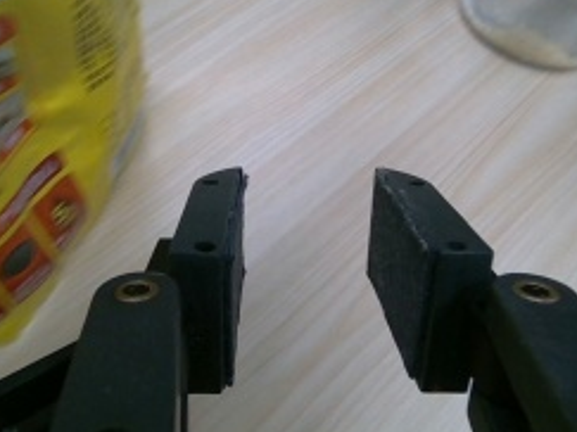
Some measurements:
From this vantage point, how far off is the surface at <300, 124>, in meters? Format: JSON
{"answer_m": 0.220}
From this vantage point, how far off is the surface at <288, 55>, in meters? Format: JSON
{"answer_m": 0.241}
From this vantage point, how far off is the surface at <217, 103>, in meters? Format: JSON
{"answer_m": 0.220}
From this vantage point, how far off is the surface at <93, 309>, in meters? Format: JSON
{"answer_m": 0.070}
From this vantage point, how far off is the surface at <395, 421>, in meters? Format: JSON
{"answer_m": 0.161}
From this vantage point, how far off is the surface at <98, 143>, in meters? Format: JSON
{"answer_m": 0.151}
